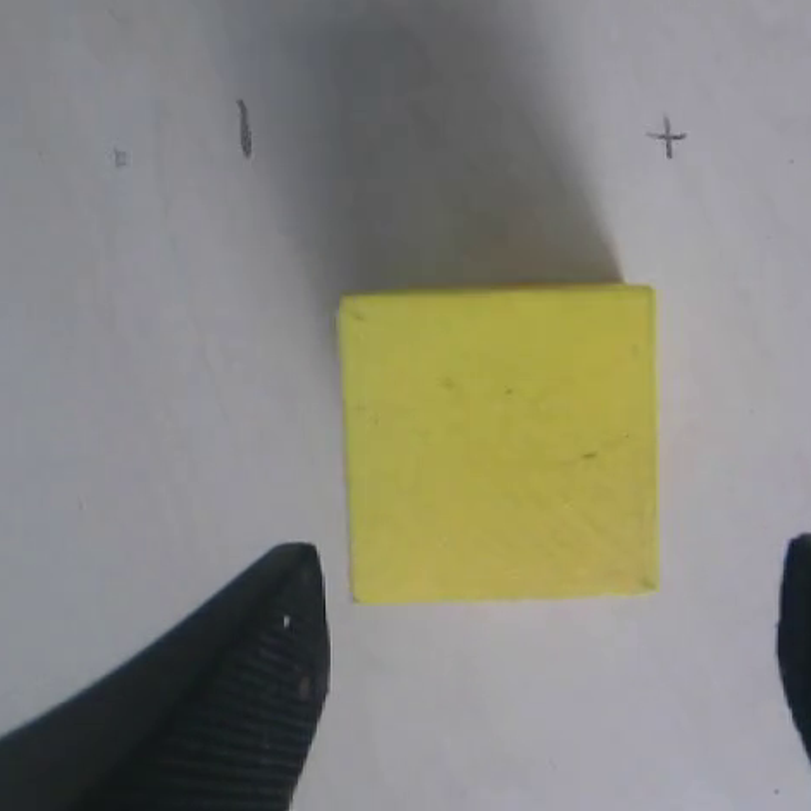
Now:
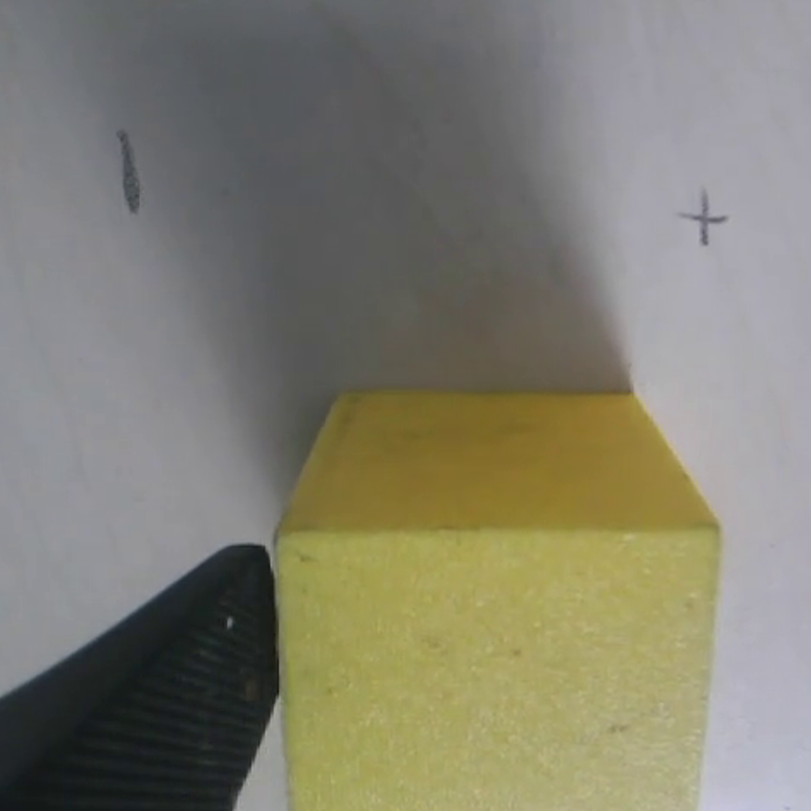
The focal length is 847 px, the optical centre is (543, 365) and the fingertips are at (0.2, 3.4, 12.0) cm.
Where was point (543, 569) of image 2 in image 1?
[528, 324]
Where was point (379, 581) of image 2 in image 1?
[411, 335]
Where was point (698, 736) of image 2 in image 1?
[650, 463]
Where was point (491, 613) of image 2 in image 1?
[491, 360]
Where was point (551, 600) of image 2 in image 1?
[534, 349]
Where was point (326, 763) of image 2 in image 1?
[373, 482]
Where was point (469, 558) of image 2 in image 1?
[475, 316]
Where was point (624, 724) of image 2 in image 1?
[593, 452]
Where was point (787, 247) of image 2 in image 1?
[737, 157]
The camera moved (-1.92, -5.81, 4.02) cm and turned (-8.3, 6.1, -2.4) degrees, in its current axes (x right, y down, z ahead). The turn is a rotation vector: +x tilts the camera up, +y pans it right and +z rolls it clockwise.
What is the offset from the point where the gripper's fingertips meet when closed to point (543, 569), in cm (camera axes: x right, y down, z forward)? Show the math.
Same point in image 1: (528, 324)
Lens distortion: small
With the camera's turn undone = (528, 324) rotated by (8.3, -6.1, 2.4) degrees = (440, 196)
Disparity in y = 196 - 569 = -373 px
Pixels from centre = 196 - 365 = -169 px
Depth = (focal length * move down - pixels from centre * move ahead) / disparity = (847 * (-5.81) - (-169) * 4.02) / (-373) = (-4921.07 - (-679.38)) / (-373) = -4241.69 / (-373) = 11.4 cm
Right of the camera = (x - centre x) * depth / focal length = (543 - 543) * 11.4 / 847 = 0.0 cm
Down from the camera = (y - centre y) * depth / focal length = (569 - 365) * 11.4 / 847 = 2.7 cm
Offset = (right, down, depth) - fingertips = (0.0, 2.7, 11.4) - (0.2, 3.4, 12.0) = (-0.2, -0.7, -0.6) cm
Is that point where the fingertips would close? yes
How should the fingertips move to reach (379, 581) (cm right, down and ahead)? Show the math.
Same point in image 1: (411, 335)
Lens distortion: small
With the camera's turn undone = (411, 335) rotated by (8.3, -6.1, 2.4) degrees = (318, 201)
Disparity in y = 201 - 581 = -380 px
Pixels from centre = 201 - 365 = -164 px
Depth = (focal length * move down - pixels from centre * move ahead) / disparity = (847 * (-5.81) - (-164) * 4.02) / (-380) = (-4921.07 - (-659.28)) / (-380) = -4261.79 / (-380) = 11.2 cm
Right of the camera = (x - centre x) * depth / focal length = (379 - 543) * 11.2 / 847 = -2.2 cm
Down from the camera = (y - centre y) * depth / focal length = (581 - 365) * 11.2 / 847 = 2.9 cm
Offset = (right, down, depth) - fingertips = (-2.2, 2.9, 11.2) - (0.2, 3.4, 12.0) = (-2.4, -0.5, -0.8) cm
Is that point where the fingertips would close? maybe
